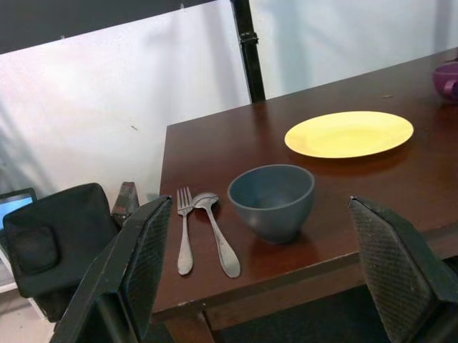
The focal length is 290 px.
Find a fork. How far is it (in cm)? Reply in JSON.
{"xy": [184, 231], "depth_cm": 36.7}
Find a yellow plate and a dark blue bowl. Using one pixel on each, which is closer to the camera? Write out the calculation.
Yellow plate: at (348, 133), depth: about 51.3 cm
Dark blue bowl: at (271, 201), depth: about 34.3 cm
Depths: 34.3 < 51.3
Answer: dark blue bowl
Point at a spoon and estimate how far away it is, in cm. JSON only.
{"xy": [217, 234], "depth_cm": 34.2}
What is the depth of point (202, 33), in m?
1.088
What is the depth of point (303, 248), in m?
0.299
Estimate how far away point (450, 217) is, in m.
0.292
